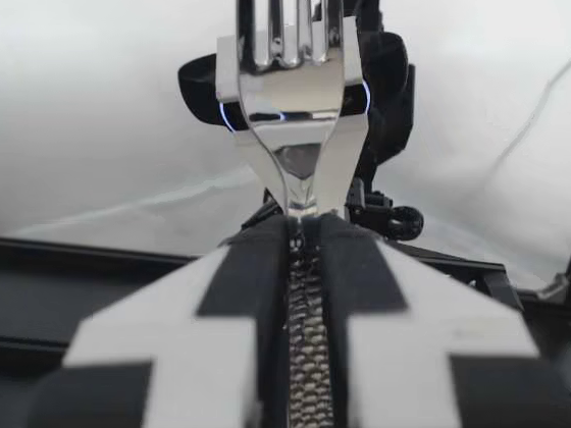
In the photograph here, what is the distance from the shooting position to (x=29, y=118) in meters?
0.830

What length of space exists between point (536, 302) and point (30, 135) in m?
0.643

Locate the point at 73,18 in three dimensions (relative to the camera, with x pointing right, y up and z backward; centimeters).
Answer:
(-25.8, 23.9, -79.9)

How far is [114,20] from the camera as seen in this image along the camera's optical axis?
2.650 feet

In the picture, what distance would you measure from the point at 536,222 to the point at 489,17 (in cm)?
25.3

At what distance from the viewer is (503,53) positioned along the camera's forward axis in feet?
2.521

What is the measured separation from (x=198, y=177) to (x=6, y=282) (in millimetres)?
306

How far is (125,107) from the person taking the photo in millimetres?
847

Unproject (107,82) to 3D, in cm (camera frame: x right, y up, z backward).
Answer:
(-22.6, 16.8, -83.2)

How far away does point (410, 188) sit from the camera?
2.799ft

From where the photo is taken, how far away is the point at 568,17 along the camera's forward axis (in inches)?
28.95

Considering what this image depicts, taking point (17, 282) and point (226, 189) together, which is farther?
point (226, 189)

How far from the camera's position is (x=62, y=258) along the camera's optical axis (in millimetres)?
714

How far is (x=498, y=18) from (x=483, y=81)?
7.4 cm

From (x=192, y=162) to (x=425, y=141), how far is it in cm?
31.3

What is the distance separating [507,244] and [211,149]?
0.405m

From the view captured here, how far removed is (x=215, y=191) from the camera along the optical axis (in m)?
0.908

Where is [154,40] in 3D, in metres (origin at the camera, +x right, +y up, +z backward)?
(-0.165, 0.220, -0.823)

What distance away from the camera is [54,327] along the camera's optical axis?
2.018 feet
